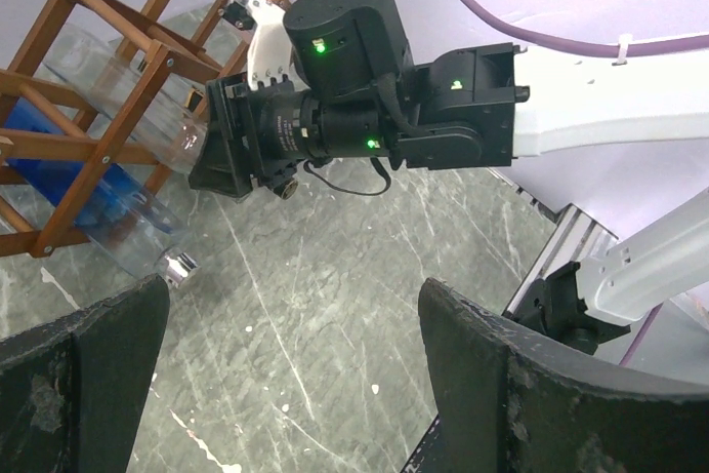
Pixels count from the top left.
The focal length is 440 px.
Horizontal alignment with the bottle near (80, 60) requires moving which way, left or right?
=> left
What advance is still needed to bring the fingertips level with the bottle near (80, 60)?
=> 334 mm
